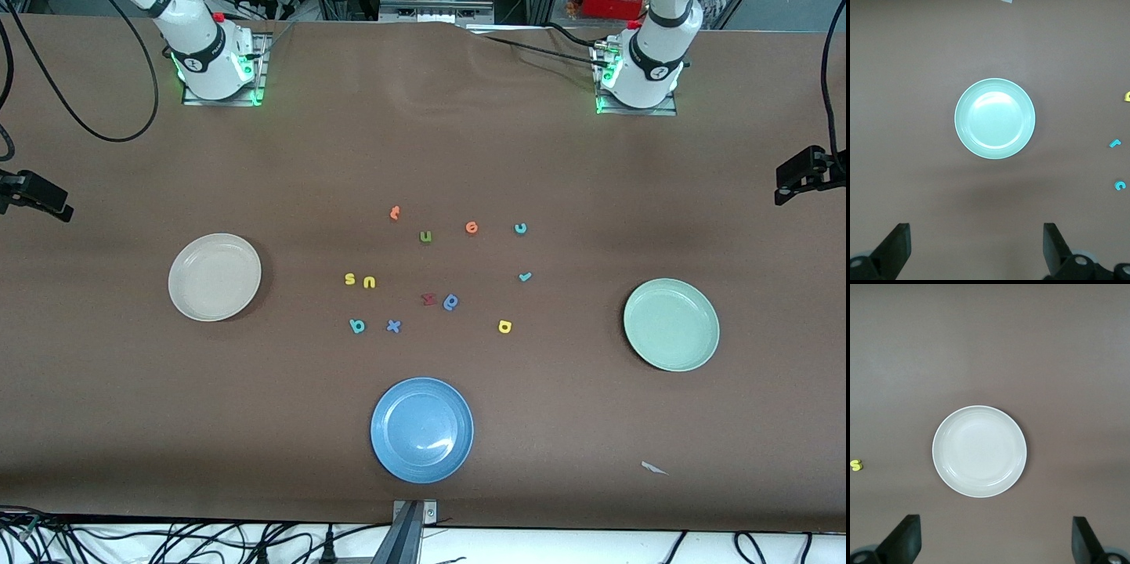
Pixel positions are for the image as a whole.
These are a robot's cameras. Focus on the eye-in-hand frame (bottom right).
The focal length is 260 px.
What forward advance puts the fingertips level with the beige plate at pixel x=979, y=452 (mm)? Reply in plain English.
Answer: Along where the gripper points, the separation between its tips and the beige plate at pixel x=979, y=452 is 397 mm.
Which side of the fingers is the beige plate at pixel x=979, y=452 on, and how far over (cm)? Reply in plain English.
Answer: In the left-right direction, the beige plate at pixel x=979, y=452 is displaced from the claw by 6.4 cm to the left.
